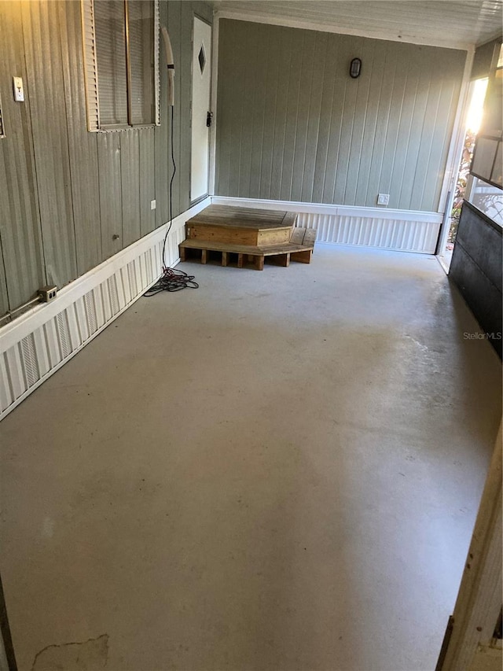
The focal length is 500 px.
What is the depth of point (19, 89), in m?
2.529
